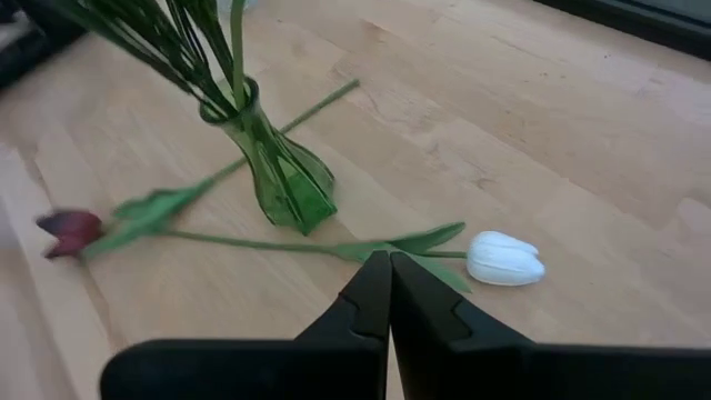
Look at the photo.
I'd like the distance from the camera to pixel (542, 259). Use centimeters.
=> 24.5 centimetres.
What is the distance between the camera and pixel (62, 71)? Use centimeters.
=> 48.9 centimetres.
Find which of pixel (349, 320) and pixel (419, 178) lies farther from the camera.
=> Pixel (419, 178).
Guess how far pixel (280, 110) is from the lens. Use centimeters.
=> 36.4 centimetres.
